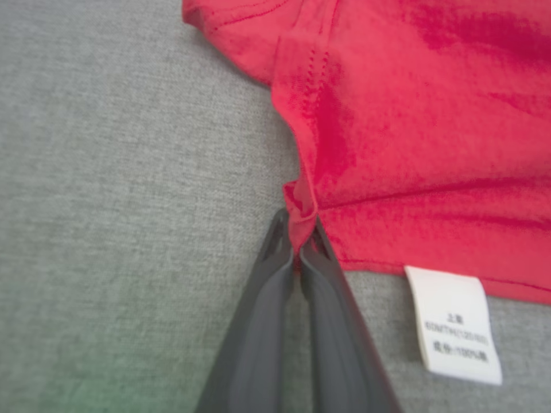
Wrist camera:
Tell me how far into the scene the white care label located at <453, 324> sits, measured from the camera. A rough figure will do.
8 cm
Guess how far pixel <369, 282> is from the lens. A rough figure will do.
9 cm
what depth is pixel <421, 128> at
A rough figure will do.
10 cm
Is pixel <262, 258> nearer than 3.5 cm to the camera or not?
no
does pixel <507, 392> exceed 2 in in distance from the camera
yes
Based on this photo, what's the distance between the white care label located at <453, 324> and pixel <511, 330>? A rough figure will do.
3 cm
